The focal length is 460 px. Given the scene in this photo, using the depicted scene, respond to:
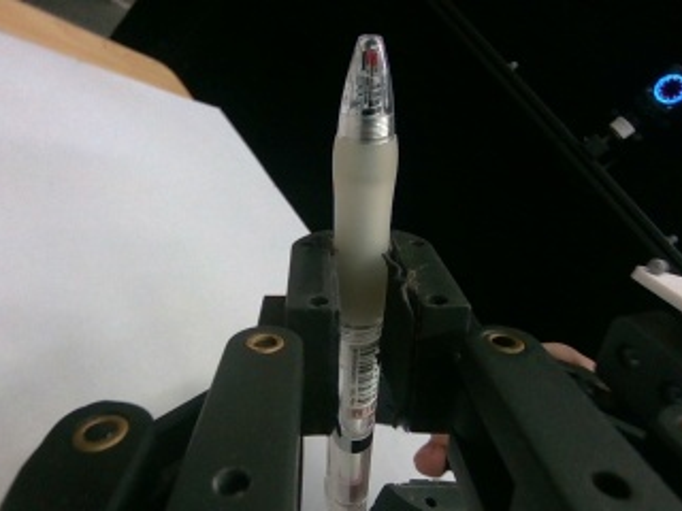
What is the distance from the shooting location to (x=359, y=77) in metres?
0.086

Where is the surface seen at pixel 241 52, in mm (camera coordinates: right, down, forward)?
(-279, -570, 1278)

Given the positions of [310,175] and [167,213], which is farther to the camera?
[310,175]

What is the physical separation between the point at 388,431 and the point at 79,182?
0.301 metres

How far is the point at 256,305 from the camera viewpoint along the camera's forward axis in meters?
0.355

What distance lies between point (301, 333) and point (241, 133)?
130.6 cm

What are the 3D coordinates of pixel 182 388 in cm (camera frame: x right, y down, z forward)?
(-8.6, 7.2, 24.5)

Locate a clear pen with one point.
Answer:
[367, 192]

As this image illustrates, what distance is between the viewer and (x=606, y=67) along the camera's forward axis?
1.005 m

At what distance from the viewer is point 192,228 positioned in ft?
1.153

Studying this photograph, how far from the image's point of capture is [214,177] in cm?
43.5

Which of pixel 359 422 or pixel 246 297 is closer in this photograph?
pixel 359 422

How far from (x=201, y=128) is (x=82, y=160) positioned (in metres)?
0.198

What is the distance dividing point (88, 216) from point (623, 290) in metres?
1.037

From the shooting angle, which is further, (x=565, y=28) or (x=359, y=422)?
(x=565, y=28)

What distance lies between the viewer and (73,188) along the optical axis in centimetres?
27.7

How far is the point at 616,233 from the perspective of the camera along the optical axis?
991 millimetres

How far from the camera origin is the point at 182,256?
1.050 ft
